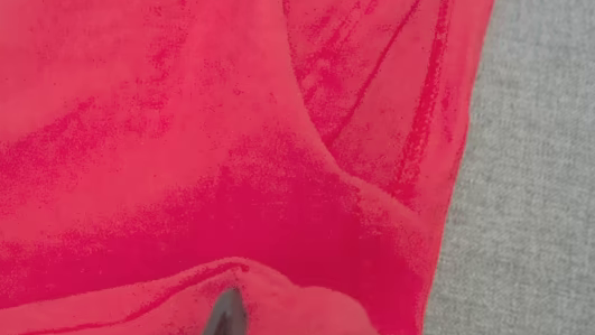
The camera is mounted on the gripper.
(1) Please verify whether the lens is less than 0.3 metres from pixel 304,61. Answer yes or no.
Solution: Yes.
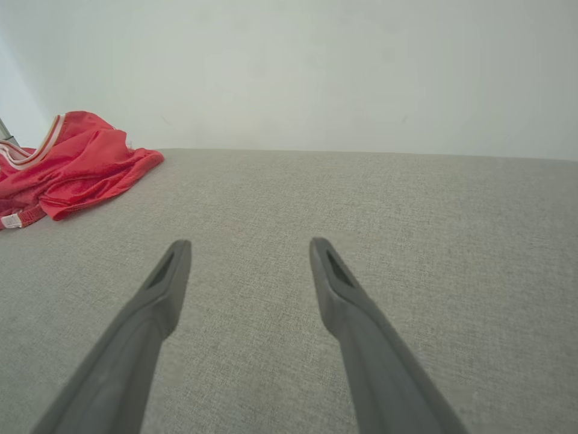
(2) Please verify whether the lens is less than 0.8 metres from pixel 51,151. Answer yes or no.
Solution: Yes.
